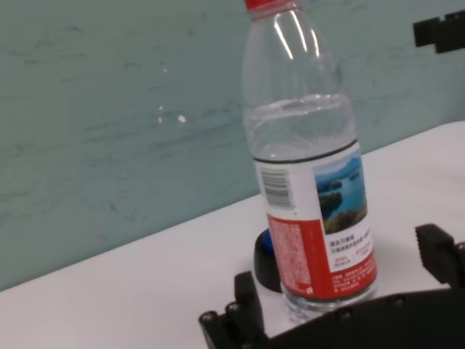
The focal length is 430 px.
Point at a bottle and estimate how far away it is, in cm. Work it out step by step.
Pixel: (299, 121)
Edge pixels: (255, 165), (357, 142)
Size in the image = √((357 − 255)² + (165 − 142)²) = 105 px
Real size ≈ 6.0 cm
Distance = focal length × real size / size in the image = 430 × 6.0 / 105 = 24.6 cm
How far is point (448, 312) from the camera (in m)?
0.140
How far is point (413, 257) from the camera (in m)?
0.362
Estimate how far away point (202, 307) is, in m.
0.358
